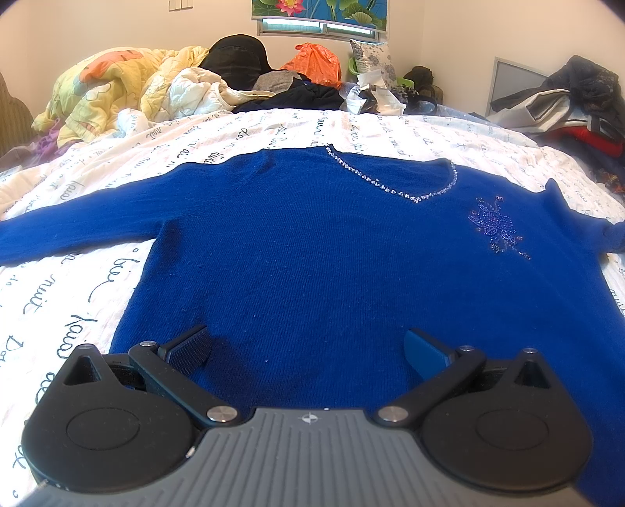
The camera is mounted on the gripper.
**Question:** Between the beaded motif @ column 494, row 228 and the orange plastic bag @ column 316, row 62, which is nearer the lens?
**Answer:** The beaded motif

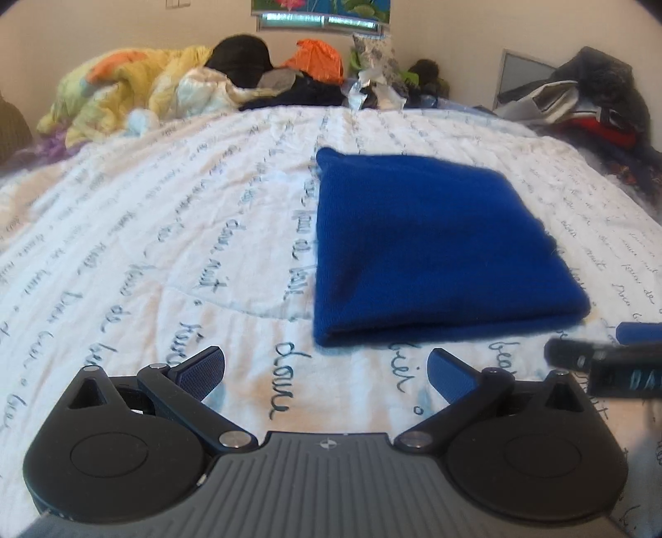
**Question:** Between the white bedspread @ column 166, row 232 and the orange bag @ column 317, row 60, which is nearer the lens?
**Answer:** The white bedspread

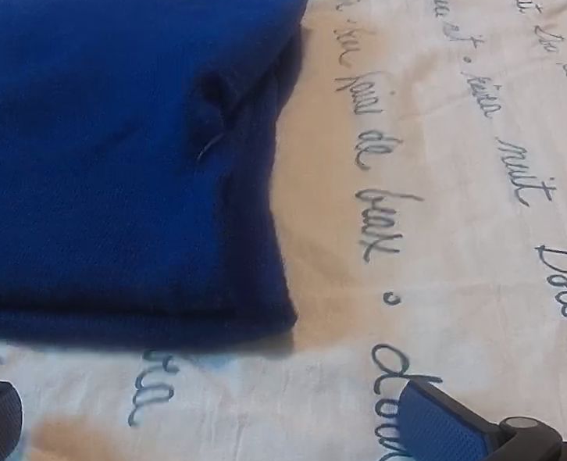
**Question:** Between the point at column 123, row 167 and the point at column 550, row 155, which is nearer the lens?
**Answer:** The point at column 123, row 167

